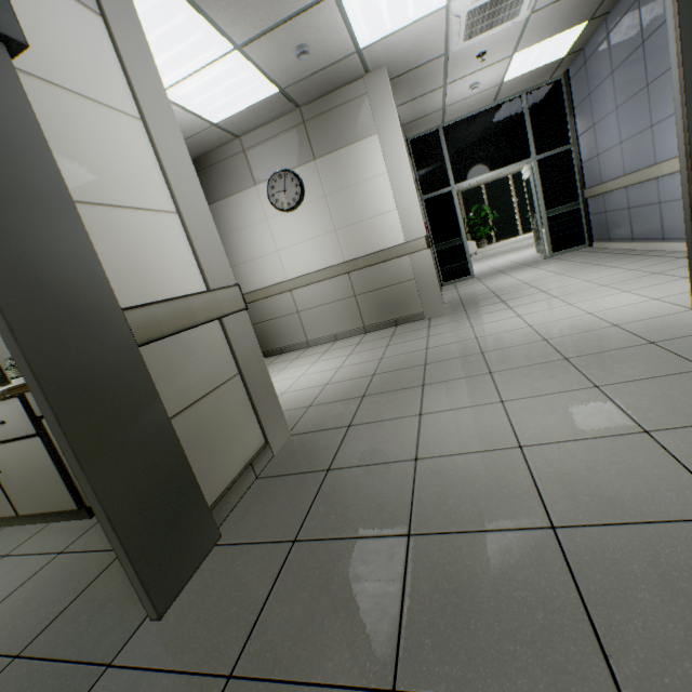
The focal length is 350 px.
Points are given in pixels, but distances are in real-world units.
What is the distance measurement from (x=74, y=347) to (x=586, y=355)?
2.85 m

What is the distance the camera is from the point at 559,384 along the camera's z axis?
2100mm

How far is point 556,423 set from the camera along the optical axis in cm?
174

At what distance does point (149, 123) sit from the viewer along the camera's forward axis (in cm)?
190

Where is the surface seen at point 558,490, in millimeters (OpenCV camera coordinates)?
(814, 553, 1325)

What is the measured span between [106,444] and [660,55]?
6557 millimetres

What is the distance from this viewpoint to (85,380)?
1235mm

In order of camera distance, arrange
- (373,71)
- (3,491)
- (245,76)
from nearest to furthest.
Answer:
(3,491) → (245,76) → (373,71)

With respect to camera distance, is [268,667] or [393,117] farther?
[393,117]

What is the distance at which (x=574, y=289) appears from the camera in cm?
421

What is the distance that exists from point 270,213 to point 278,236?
1.14 ft

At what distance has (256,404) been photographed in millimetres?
2252

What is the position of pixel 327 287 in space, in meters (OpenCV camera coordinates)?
(-0.30, -0.92, 5.39)

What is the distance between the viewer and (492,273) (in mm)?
7824

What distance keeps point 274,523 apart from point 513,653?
3.55ft

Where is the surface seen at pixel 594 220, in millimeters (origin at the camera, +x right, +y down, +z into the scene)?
(4810, -2442, 6707)

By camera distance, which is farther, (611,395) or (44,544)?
(44,544)

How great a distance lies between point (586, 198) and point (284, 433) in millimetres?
7436

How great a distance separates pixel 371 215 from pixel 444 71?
2392mm

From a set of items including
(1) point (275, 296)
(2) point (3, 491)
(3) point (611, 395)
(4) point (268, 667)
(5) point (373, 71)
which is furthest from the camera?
(1) point (275, 296)

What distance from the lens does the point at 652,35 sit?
4.11m

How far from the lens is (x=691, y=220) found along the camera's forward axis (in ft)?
7.09

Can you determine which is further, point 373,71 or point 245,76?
point 373,71
